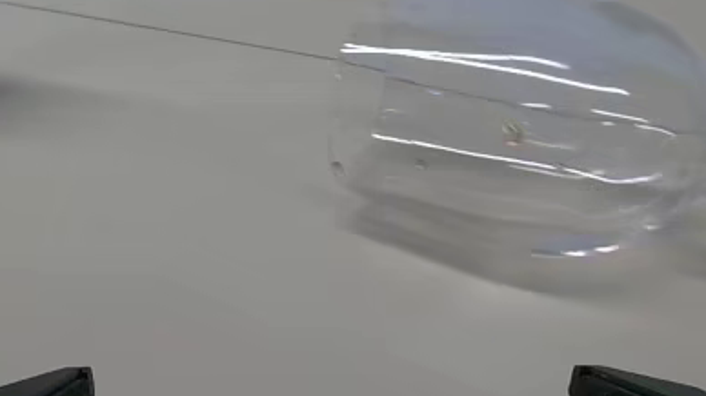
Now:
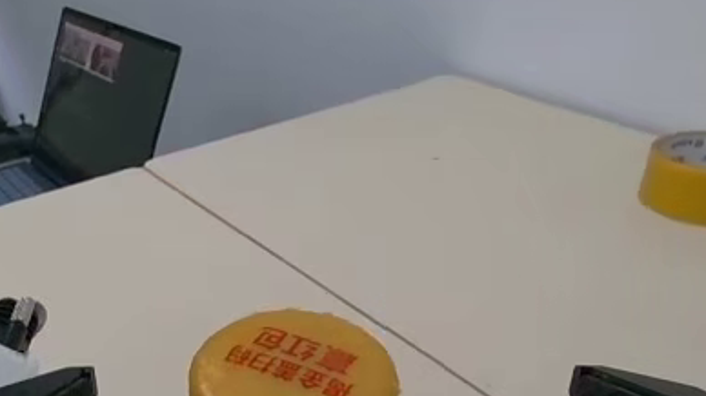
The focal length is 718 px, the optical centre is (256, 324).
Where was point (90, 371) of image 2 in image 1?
on the gripper
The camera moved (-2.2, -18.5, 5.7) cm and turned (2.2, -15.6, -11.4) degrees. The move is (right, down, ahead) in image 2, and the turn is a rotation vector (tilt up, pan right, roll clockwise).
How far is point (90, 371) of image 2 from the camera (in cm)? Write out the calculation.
Match in image 1: it moves with the camera, so can't triangulate
Estimated depth ~ 9.0 cm
